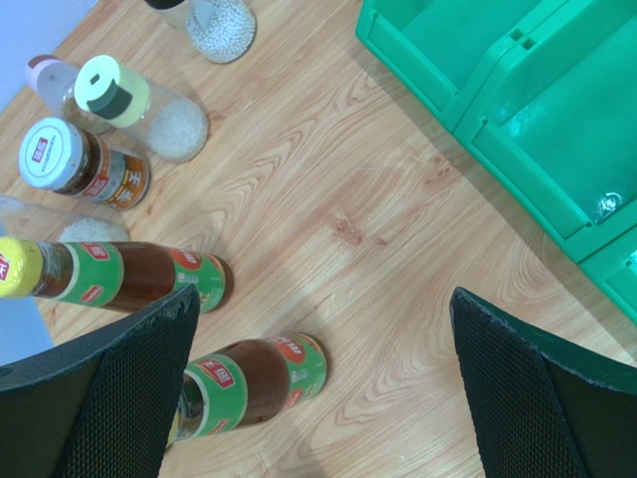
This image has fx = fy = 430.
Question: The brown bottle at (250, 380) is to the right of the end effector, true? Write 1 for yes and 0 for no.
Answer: 0

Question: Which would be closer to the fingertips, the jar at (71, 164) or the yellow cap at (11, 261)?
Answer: the yellow cap

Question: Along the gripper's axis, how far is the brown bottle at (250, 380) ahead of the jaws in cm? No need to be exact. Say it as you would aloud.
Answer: one centimetre

